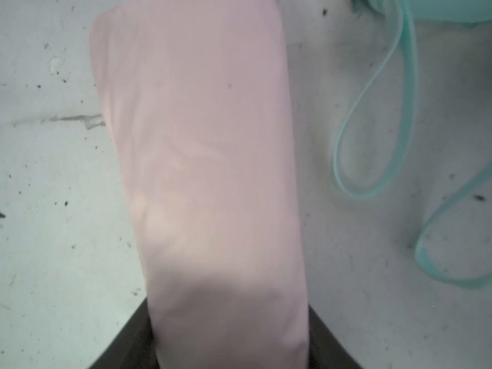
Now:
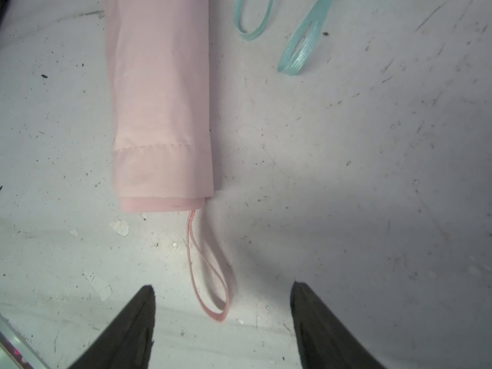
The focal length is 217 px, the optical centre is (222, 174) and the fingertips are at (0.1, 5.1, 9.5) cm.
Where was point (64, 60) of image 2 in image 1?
[32, 192]
